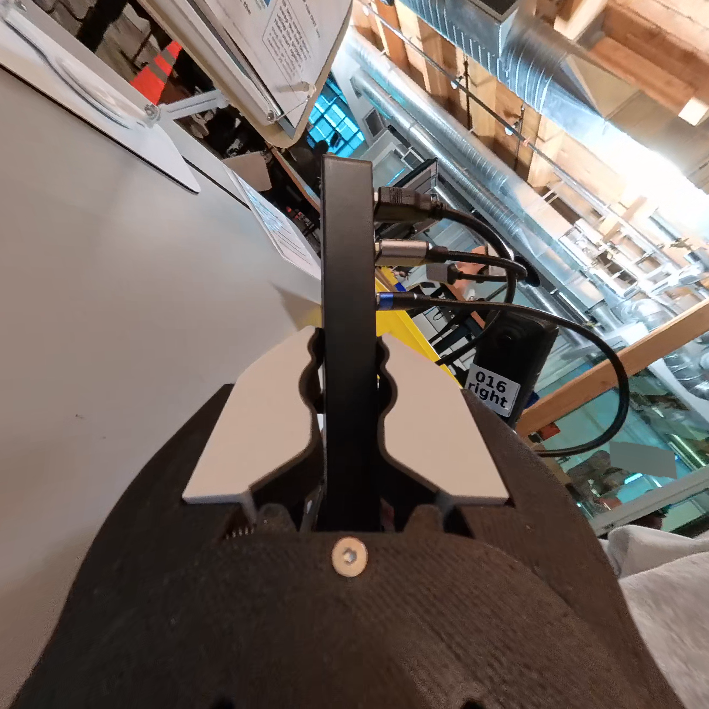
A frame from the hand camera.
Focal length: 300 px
<question>Estimate depth: the white table @ 96,307. Use cm. Answer in a sentence.</question>
<answer>Measured from the camera, the white table @ 96,307 is 16.9 cm away.</answer>
<question>Does the point at 6,157 fall at a range of less than 8 cm from the camera?</question>
<answer>no</answer>
<question>Depth to the blue-ringed plug @ 387,301, please. Use cm. Answer in a sentence.</question>
<answer>The photo places the blue-ringed plug @ 387,301 at a depth of 12.7 cm.</answer>
<question>Which of the two, the long black USB hub @ 347,237 or the point at 497,10, is further from the camera? Answer in a sentence.</question>
<answer>Comparing how far the long black USB hub @ 347,237 and the point at 497,10 are from the camera, the farther is the point at 497,10.</answer>
<question>Need depth of the grey metal plug @ 403,251 from the camera. Use cm. Answer in a sentence.</question>
<answer>The range from the camera to the grey metal plug @ 403,251 is 12.9 cm.</answer>
<question>depth from camera for the black plug @ 403,203
Use cm. Answer in a sentence.</question>
<answer>The black plug @ 403,203 is at a depth of 13.0 cm.</answer>
